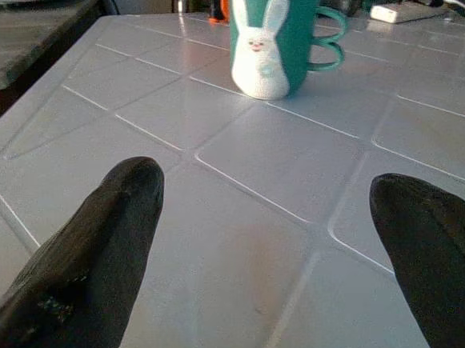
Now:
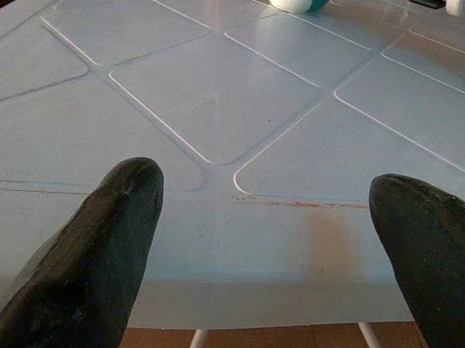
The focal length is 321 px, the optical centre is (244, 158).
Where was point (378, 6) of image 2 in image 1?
[362, 65]
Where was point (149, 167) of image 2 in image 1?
on the gripper
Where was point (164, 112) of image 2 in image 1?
hidden
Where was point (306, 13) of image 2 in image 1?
[284, 96]
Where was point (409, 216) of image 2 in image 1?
on the gripper
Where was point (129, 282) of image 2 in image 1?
on the gripper
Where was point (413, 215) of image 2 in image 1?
on the gripper
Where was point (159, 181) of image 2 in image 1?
on the gripper
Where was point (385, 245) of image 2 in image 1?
on the gripper
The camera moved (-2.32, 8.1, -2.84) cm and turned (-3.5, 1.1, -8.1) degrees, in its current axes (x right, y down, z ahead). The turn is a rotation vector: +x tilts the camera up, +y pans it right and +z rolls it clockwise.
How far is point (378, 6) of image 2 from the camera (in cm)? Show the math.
Match in image 1: (362, 65)
Lens distortion: small
Corrected for the turn = (362, 65) rotated by (3.5, -1.1, 8.1) degrees = (371, 62)
Shift in y = 62 - 6 = 56 px
Pixels from centre = 62 - 158 = -96 px
Depth = (focal length * move down - pixels from centre * move ahead) / shift = (321 * 8.1 - (-96) * (-2.84)) / 56 = (2600.1 - 272.64) / 56 = 2327.46 / 56 = 41.6 cm
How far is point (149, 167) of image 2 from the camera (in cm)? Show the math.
Match in image 1: it moves with the camera, so can't triangulate
Depth: about 9.2 cm
